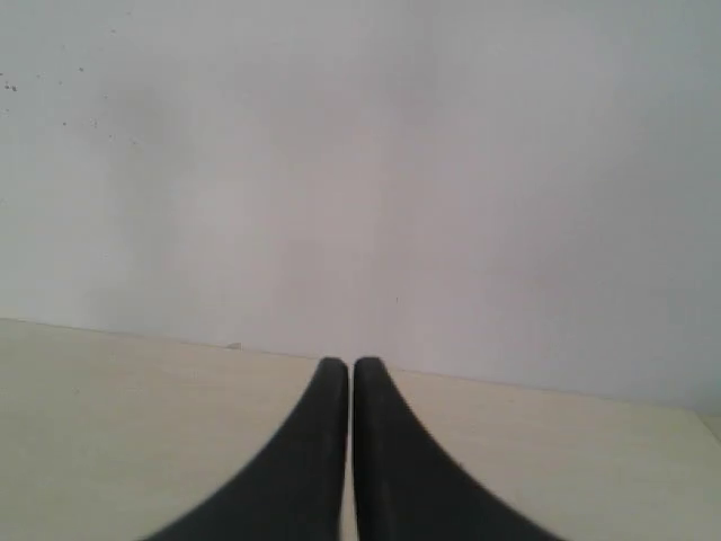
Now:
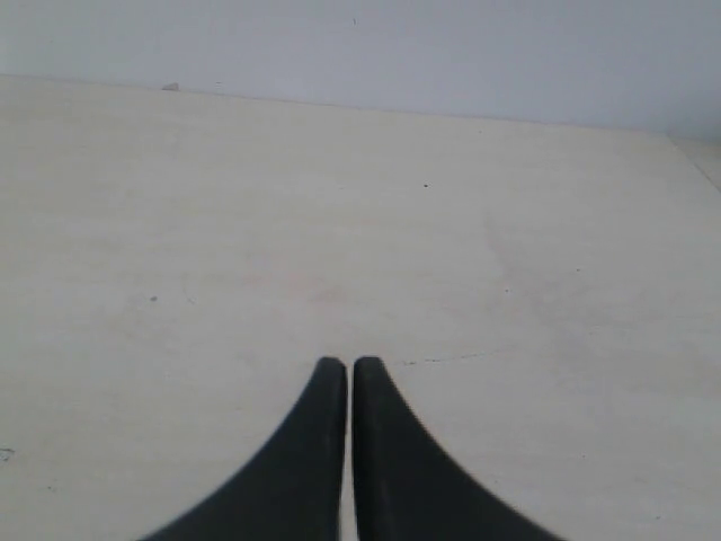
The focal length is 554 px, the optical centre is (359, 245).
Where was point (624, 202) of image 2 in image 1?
[664, 487]
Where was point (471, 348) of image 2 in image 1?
out of view
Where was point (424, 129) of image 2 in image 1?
[464, 393]
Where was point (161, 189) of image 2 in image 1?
[225, 461]
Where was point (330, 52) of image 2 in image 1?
[380, 322]
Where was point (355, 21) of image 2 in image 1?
[402, 299]
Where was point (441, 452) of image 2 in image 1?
on the gripper
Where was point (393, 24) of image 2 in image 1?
[435, 302]
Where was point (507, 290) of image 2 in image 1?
out of view
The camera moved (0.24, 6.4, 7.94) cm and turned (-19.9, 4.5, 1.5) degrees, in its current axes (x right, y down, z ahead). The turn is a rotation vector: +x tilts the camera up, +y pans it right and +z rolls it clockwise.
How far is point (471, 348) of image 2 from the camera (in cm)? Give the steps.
Same point in image 1: out of view, so can't triangulate
Estimated depth ~ 34.7 cm
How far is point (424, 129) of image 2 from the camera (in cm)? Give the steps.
Same point in image 1: (464, 393)
Lens distortion: small
Corrected for the turn = (464, 393) rotated by (19.9, -4.5, -1.5) degrees = (418, 194)
Shift in y = 194 - 129 = 65 px
Pixels from centre = 194 - 245 = -51 px
Depth = (focal length * move down - pixels from centre * move ahead) / shift = (554 * 6.4 - (-51) * 7.94) / 65 = (3545.6 - (-404.94)) / 65 = 3950.54 / 65 = 60.8 cm
